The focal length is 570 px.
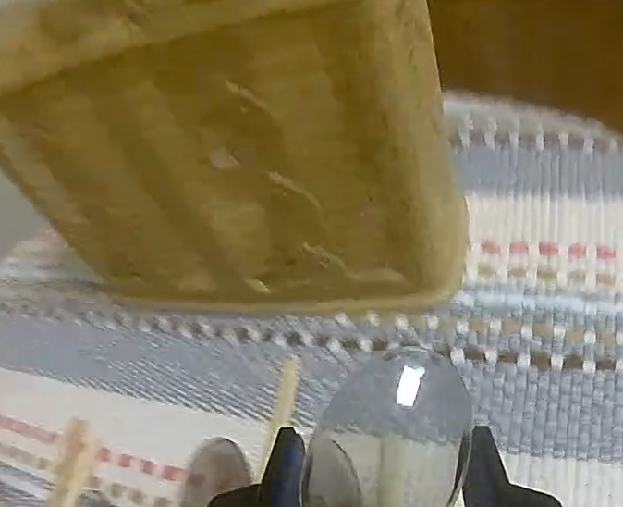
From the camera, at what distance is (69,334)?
286mm

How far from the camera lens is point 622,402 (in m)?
0.18

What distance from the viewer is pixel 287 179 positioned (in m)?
0.20

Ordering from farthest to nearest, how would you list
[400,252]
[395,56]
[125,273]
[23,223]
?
1. [23,223]
2. [125,273]
3. [400,252]
4. [395,56]

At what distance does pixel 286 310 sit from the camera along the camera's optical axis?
25.1 cm

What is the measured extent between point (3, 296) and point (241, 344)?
0.19 meters

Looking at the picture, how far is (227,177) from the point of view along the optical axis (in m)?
0.21

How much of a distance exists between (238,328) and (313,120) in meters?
0.11

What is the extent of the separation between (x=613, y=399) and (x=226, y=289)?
171 millimetres

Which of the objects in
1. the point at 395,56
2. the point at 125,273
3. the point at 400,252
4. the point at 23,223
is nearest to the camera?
the point at 395,56

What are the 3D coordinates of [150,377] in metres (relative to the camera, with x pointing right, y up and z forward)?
(-0.075, -0.055, 0.251)

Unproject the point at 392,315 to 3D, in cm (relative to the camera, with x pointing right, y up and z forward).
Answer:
(3.3, -2.5, 23.2)

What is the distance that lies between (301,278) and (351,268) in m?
0.02

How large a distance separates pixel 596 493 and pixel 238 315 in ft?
0.55

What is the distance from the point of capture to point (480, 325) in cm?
21.6

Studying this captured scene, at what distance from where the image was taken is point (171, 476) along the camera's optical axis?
21.5 cm

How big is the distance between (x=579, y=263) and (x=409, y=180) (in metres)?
0.09

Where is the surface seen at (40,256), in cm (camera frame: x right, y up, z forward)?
(-17.7, 0.1, 34.0)

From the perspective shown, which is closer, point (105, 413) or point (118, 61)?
point (118, 61)

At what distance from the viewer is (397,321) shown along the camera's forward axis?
229mm

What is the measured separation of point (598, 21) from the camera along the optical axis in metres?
0.30

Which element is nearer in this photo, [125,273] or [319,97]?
[319,97]
